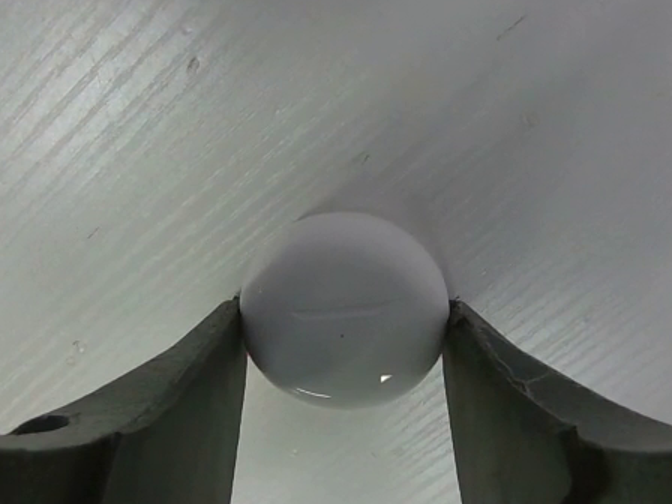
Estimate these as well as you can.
Prompt: is the spot at pixel (183, 141) closer than 3 in to the camera
(Y/N)
Response: N

Prompt: Does the spot at pixel (570, 185) lie beyond 11 in of the camera? (Y/N)
Response: N

Prompt: The spot at pixel (374, 236): more than 8.1 in from the lens or not? (Y/N)
Response: N

Prompt: Which of these two is further from the camera: the spot at pixel (111, 312), the spot at pixel (665, 86)?
Response: the spot at pixel (111, 312)

Prompt: distance camera the spot at pixel (230, 27)
Measure in inches.
Response: ~5.0 in

Prompt: How far is the spot at pixel (558, 176) from me, looking through this camera in inches?
Response: ~5.4 in

